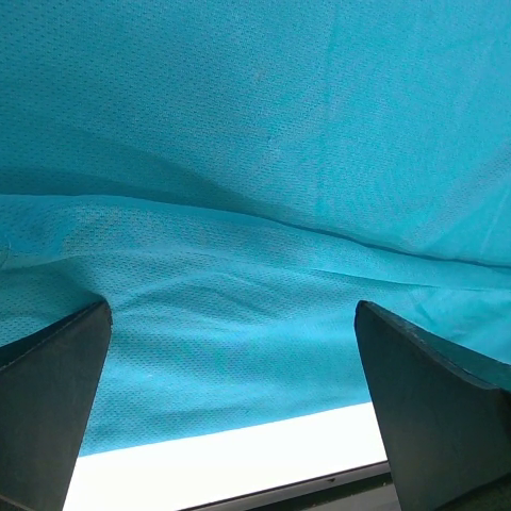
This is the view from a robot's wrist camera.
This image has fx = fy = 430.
Operator: Guess how far the teal cloth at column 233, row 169 is from the lens.
(A) 33 cm
(B) 15 cm
(C) 22 cm
Robot: B
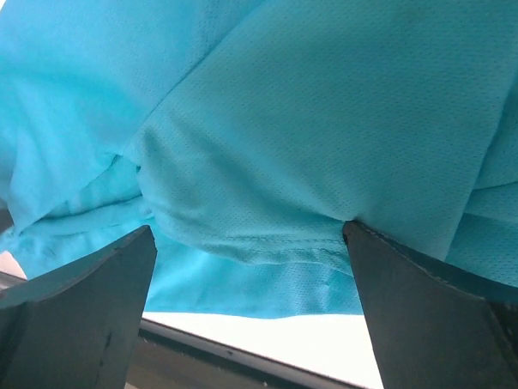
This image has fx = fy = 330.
Operator: Guess how far the teal cloth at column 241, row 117 is from the lens.
(A) 31 cm
(B) 14 cm
Robot: B
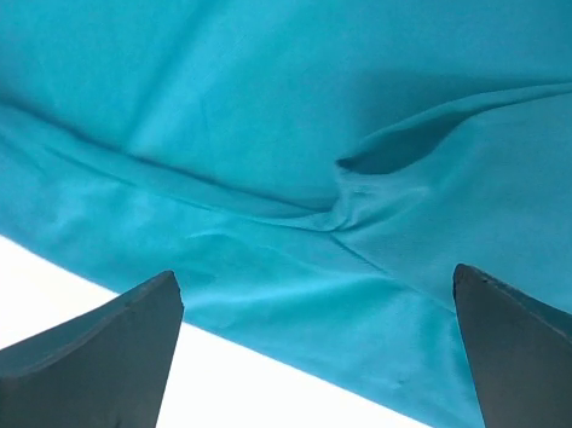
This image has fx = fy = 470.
Operator: Guess how far the teal cloth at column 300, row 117 is from the lens.
(A) 25 cm
(B) 36 cm
Robot: A
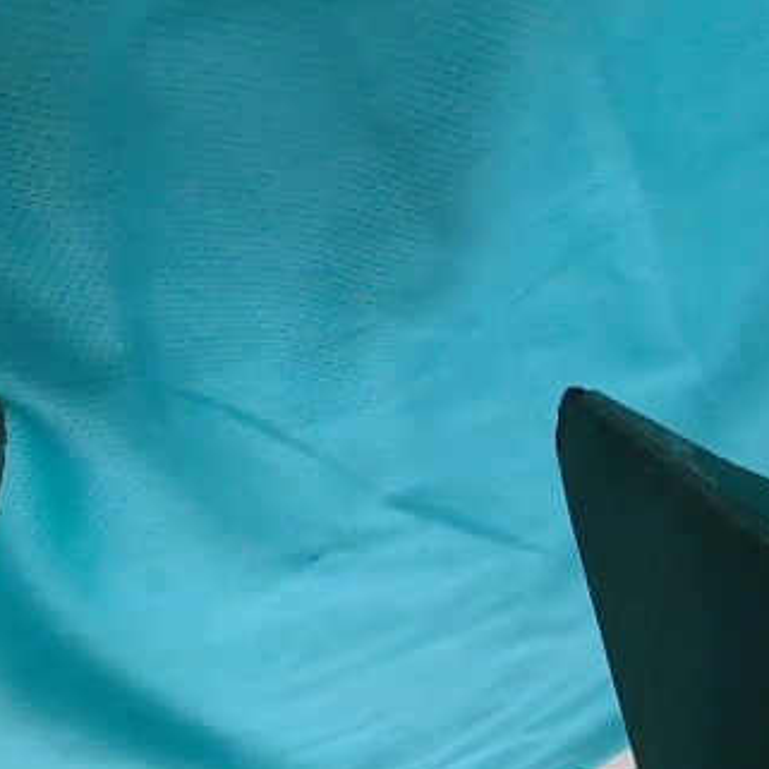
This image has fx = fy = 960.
Operator: Guess how far the teal cloth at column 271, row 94 is from the lens.
(A) 62 cm
(B) 13 cm
(C) 29 cm
Robot: B
